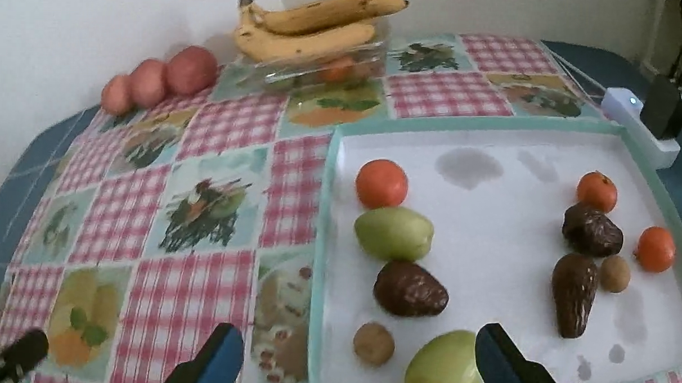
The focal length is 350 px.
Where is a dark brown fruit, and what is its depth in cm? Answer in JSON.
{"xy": [409, 289], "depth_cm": 19.8}
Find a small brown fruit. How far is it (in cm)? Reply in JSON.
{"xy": [615, 274], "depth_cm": 18.8}
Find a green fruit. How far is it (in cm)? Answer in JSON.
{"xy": [394, 233], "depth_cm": 21.4}
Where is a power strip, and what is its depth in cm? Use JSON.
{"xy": [640, 125], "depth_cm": 27.0}
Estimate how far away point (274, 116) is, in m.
0.358
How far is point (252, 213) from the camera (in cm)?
28.7
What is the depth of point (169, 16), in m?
0.421
